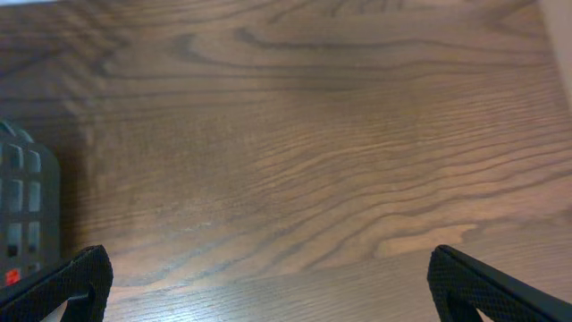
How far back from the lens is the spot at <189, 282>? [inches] 11.9 in
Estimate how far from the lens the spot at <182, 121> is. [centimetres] 32.7 cm
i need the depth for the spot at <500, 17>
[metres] 0.363 m
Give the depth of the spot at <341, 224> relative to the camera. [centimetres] 31.6 cm
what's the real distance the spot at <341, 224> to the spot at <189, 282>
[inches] 6.8 in
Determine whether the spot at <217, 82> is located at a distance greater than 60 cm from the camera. no
